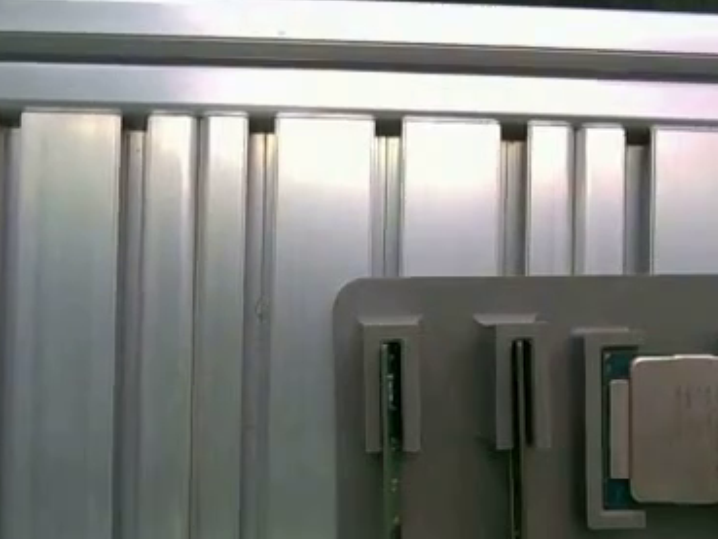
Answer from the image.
the surface at (273,397) camera distance (cm) = 24
3D dist the surface at (179,491) to the surface at (228,411) (cm) = 3
the surface at (8,275) → the surface at (664,512) length (cm) = 22
the surface at (8,275) depth from viewpoint (cm) = 24
measured distance the surface at (386,273) to the surface at (273,397) (cm) = 5
the surface at (664,512) z distance from camera (cm) = 23
the surface at (228,411) depth from viewpoint (cm) = 24
the surface at (386,273) depth (from camera) (cm) = 24
